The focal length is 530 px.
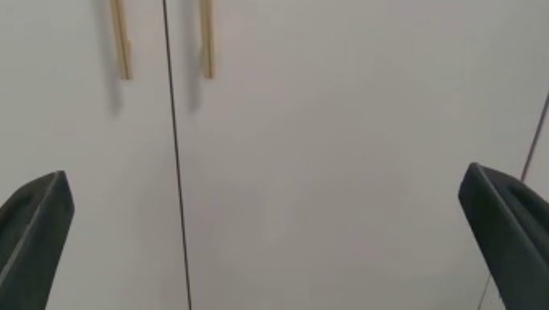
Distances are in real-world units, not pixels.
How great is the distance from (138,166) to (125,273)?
159mm

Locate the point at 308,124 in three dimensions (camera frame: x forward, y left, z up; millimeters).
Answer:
(573, -33, 31)

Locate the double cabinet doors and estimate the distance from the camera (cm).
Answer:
(361,106), 56.9 cm

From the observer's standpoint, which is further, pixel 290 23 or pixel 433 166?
pixel 433 166

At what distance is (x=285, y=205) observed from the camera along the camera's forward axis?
61.9 cm

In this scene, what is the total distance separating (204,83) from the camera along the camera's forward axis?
1.769ft

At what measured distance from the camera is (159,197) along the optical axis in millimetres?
597

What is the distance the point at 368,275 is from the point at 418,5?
13.16 inches

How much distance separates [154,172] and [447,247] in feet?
1.228

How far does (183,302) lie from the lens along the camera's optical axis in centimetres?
67.8

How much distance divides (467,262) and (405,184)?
157 mm

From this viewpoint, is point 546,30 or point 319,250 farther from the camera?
point 319,250

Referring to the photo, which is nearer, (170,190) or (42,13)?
(42,13)

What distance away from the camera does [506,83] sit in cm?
57.5

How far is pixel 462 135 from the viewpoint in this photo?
0.599 metres

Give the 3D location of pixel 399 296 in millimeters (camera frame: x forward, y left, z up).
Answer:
(708, -164, -190)

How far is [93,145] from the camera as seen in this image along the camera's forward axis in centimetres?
55.7

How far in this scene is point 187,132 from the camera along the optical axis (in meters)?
0.562
